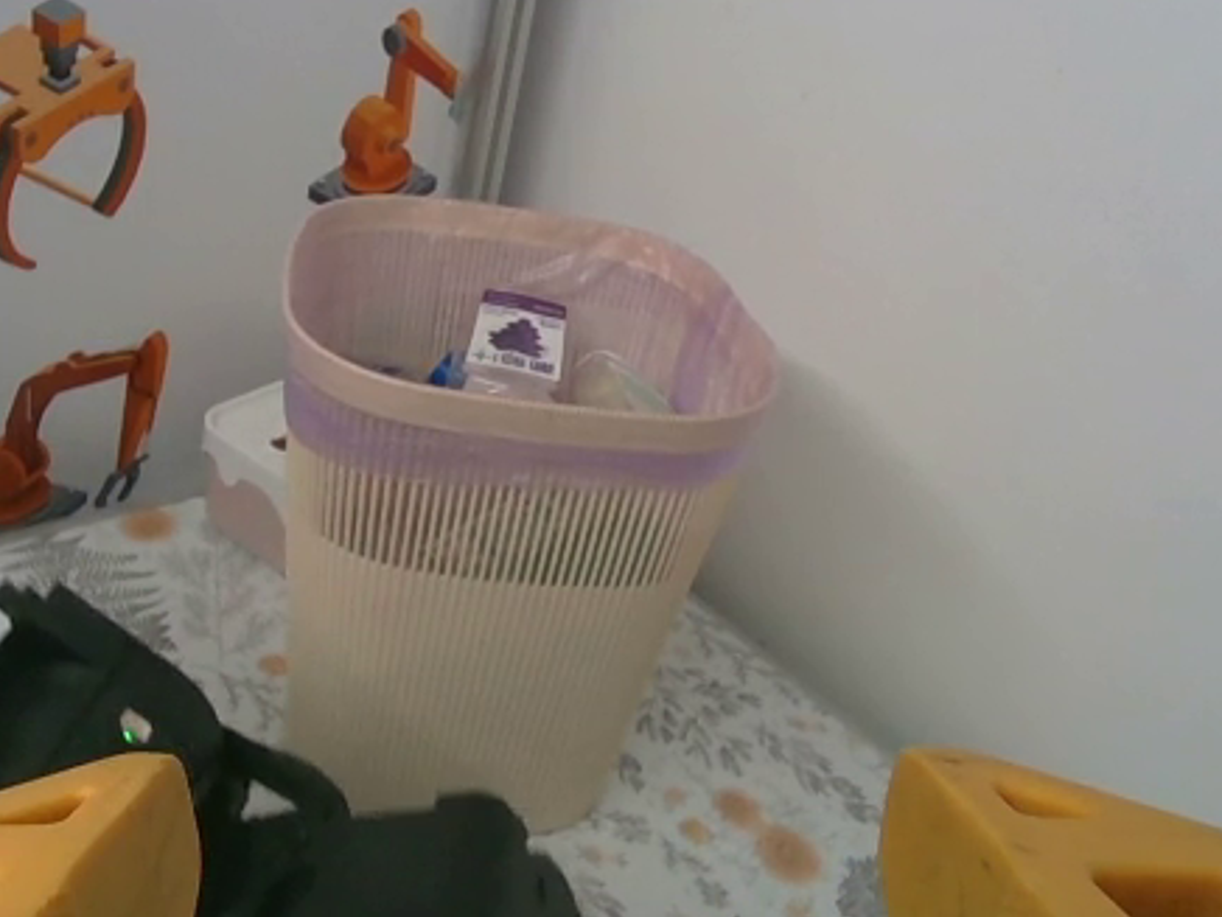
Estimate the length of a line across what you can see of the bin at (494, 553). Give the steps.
Actual span ≈ 21.2 cm
Edge pixels: (287, 490), (710, 539)
Apparent span = √((710 − 287)² + (539 − 490)²) = 426 px
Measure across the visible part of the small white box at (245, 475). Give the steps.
Actual span ≈ 11.1 cm
Edge pixels: (245, 396), (245, 545)
Apparent span = 545 − 396 = 149 px
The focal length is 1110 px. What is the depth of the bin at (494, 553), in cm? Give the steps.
Distance = focal length × actual span / apparent span = 1110 × 21.2 / 426 = 55.2 cm
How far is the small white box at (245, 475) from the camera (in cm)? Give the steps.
Distance = focal length × actual span / apparent span = 1110 × 11.1 / 149 = 82.7 cm
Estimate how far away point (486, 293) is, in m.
0.678
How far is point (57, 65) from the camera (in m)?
0.724
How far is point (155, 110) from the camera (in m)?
0.782
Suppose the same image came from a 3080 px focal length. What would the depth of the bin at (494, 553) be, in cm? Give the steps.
Distance = focal length × actual span / apparent span = 3080 × 21.2 / 426 = 153.3 cm
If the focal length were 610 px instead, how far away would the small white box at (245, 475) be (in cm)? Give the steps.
Distance = focal length × actual span / apparent span = 610 × 11.1 / 149 = 45.4 cm
